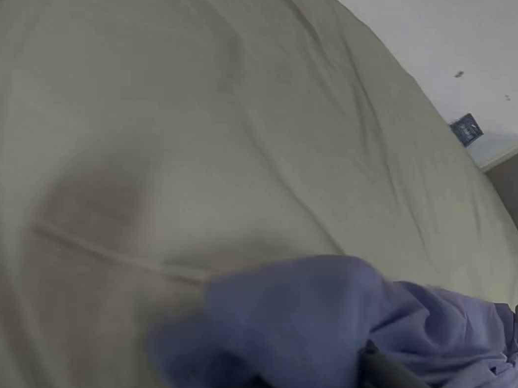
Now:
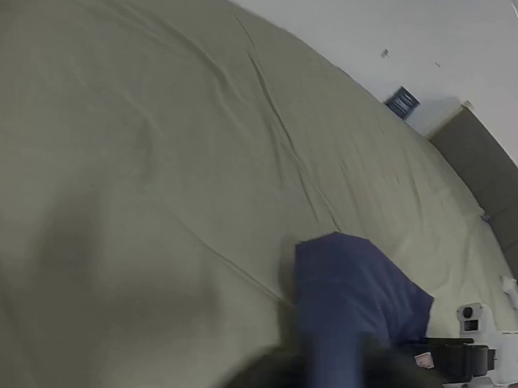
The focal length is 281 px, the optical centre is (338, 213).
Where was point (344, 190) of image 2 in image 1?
[421, 192]
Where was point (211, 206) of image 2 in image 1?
[311, 156]
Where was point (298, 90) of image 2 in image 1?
[386, 88]
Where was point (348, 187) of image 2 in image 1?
[424, 190]
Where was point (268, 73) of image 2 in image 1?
[363, 64]
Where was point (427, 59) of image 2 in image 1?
[501, 93]
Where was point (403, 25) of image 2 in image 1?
[484, 55]
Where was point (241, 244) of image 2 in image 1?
[334, 203]
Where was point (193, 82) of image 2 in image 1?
[301, 44]
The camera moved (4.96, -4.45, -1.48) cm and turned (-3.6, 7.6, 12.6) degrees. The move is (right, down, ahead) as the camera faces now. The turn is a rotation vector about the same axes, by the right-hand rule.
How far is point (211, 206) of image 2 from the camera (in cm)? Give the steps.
In image 1: (311, 156)
Lens distortion: too large to triangulate
Depth by eye ≈ 23.1 cm
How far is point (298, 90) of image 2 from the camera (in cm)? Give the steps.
In image 1: (386, 88)
Lens distortion: too large to triangulate
Depth by eye ≈ 54.1 cm
